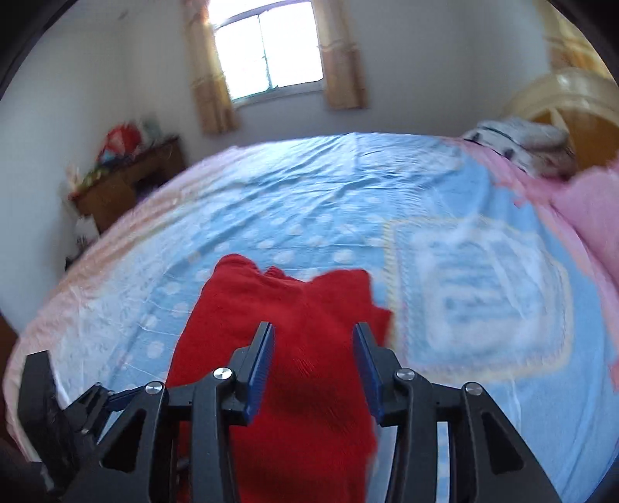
Operator: Which of the two, the spot at pixel x=274, y=263 or the spot at pixel x=127, y=265, is further from the camera?
Robot: the spot at pixel x=127, y=265
Operator: The spot at pixel x=207, y=129 farther than the brown wooden desk at x=128, y=186 by?
Robot: 34.5 centimetres
Operator: So which is further, the spot at pixel x=426, y=259 or the spot at pixel x=241, y=115?
Robot: the spot at pixel x=241, y=115
Operator: What's the depth of the spot at pixel x=342, y=236 in this frame?
Robot: 35.9 centimetres
Operator: Roughly how far is the spot at pixel x=342, y=236 from the brown wooden desk at x=128, y=186 in the actual scene?
Robot: 195.3 centimetres
